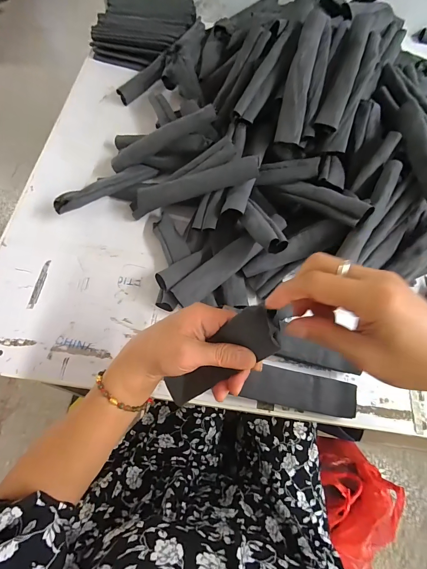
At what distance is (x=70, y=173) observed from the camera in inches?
22.21

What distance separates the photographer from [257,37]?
48.8cm

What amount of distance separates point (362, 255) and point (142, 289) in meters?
0.311

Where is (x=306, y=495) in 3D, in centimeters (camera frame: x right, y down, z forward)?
(14.7, 33.5, 48.1)

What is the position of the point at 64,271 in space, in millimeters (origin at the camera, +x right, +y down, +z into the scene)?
(-229, -18, 473)

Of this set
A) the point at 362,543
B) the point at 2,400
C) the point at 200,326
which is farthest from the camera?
the point at 2,400

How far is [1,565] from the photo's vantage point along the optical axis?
21.4 centimetres

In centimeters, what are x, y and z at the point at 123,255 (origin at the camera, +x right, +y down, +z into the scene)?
(-14.2, -4.4, 49.1)

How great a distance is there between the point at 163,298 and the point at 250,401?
17.9 centimetres

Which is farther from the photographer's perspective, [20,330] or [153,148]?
[153,148]

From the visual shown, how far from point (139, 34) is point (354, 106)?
0.547 metres

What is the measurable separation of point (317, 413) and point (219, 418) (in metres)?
0.219

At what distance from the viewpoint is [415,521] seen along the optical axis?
0.966 meters

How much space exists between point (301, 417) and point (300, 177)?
12.80 inches

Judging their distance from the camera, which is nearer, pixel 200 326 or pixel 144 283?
pixel 200 326

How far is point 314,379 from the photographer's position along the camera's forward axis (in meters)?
0.394

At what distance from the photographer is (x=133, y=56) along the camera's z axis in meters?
0.745

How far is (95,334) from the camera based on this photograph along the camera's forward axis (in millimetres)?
431

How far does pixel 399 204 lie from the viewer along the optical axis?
0.433 metres

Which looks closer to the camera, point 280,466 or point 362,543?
point 280,466

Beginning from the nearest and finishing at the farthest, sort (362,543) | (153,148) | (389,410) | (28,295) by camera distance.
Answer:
1. (389,410)
2. (28,295)
3. (153,148)
4. (362,543)

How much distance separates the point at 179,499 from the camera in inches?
15.82

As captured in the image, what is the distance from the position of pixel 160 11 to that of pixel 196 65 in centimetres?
21.7
